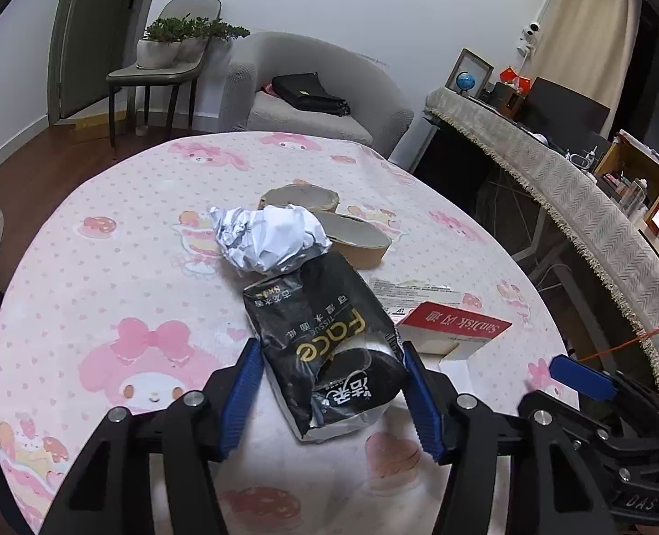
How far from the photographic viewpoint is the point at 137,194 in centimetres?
16.8

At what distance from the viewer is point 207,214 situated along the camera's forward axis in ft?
0.585

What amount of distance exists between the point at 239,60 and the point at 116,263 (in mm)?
882

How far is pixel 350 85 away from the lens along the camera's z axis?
1.113 m

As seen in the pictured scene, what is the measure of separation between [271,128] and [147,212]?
852 mm

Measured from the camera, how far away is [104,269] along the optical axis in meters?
0.121

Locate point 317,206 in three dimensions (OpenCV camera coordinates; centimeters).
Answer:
(-0.8, -4.3, 19.3)

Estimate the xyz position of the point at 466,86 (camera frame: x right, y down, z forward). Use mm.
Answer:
(782, -1042, 1208)

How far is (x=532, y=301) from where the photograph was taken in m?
0.256

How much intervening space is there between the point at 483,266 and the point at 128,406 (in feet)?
1.020

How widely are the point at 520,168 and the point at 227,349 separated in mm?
1070

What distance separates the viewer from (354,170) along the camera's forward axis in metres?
0.295

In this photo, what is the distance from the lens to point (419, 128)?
55.45 inches

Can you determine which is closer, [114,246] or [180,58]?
[114,246]

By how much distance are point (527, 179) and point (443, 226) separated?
2.549ft

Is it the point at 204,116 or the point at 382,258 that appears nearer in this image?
the point at 382,258

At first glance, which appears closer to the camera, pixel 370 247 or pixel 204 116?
pixel 370 247

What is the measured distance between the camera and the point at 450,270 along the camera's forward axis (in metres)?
0.232

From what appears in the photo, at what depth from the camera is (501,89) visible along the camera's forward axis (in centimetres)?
117.1

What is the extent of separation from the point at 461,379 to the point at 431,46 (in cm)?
170.8

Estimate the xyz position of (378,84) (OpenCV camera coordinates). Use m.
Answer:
(0.215, -0.799, 1.019)

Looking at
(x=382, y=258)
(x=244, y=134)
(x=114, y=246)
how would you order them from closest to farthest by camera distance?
1. (x=114, y=246)
2. (x=382, y=258)
3. (x=244, y=134)

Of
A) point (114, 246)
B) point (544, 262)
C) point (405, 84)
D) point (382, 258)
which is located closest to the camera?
point (114, 246)
